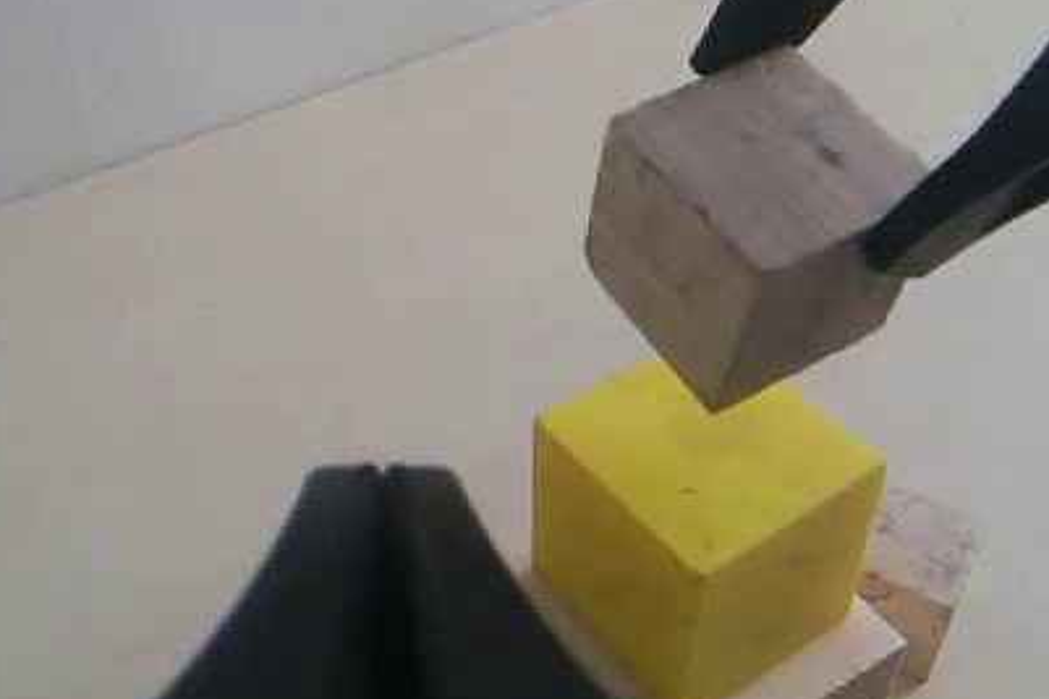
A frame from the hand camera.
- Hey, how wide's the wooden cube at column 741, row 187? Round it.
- 7 cm
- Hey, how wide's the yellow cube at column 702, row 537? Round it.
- 8 cm
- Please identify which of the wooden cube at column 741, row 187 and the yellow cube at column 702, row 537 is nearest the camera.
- the wooden cube
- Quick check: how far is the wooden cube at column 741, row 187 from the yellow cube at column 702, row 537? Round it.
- 9 cm
